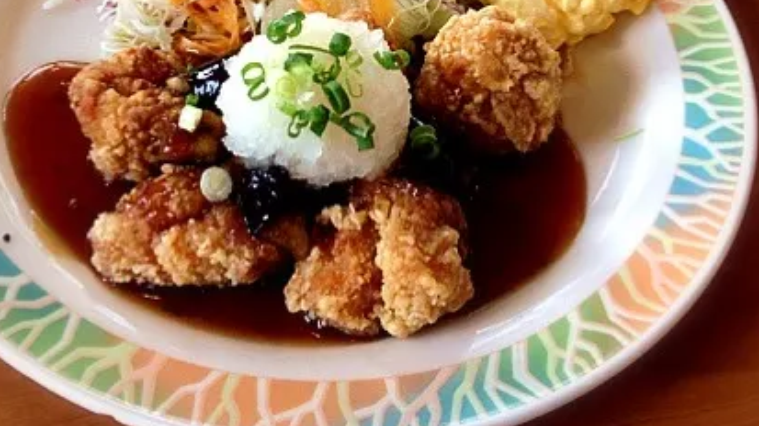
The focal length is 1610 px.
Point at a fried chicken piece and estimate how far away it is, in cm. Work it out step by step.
Location: (188, 237)
Edge pixels: (90, 230), (305, 245)
Size in pixels = √((305 - 90)² + (245 - 230)²) = 216 px
Actual size ≈ 6.2 cm
Depth = focal length · actual size / size in pixels = 1610 · 6.2 / 216 = 46.2 cm
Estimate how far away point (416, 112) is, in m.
0.512
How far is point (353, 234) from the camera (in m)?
0.465
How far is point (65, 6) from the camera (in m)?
0.545
